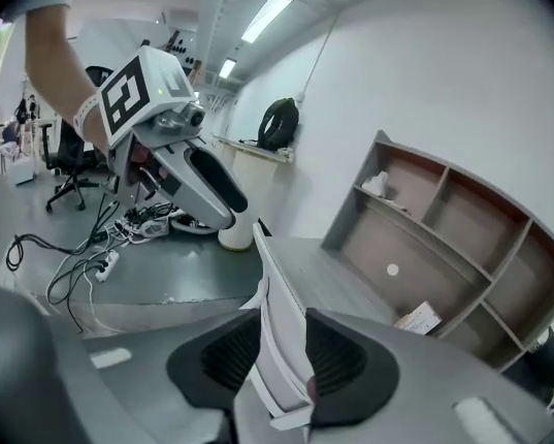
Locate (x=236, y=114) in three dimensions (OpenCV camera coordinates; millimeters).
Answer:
(-987, -2638, 3385)

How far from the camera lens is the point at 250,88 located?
276.8cm

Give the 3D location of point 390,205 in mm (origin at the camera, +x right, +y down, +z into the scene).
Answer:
(421, -65, 504)

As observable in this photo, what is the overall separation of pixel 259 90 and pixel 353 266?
9.822ft

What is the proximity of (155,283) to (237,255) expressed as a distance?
59.4 centimetres

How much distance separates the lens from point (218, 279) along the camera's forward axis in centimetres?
89.3

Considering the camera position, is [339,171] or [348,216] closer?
[348,216]

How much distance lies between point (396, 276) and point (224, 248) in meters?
1.113

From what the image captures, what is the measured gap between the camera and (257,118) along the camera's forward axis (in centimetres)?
211.5

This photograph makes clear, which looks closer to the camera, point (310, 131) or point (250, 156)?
point (250, 156)

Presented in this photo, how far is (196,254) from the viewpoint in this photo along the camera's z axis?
3.278ft

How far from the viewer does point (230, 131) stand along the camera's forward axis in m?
3.658

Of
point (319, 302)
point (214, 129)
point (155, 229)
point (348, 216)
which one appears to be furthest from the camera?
point (214, 129)

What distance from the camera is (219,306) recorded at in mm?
771

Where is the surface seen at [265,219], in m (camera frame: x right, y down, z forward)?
(-0.114, -0.026, 1.562)

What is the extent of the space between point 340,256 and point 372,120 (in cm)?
74.5

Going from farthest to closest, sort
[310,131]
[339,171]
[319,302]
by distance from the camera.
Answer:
[310,131] > [339,171] > [319,302]

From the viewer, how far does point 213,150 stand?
186 mm

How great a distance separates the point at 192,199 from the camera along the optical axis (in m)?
0.131

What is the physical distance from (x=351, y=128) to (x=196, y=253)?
126.8 centimetres

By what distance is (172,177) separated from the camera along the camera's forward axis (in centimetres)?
11.8

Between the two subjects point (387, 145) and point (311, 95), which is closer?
point (387, 145)

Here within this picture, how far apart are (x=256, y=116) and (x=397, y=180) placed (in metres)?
2.305
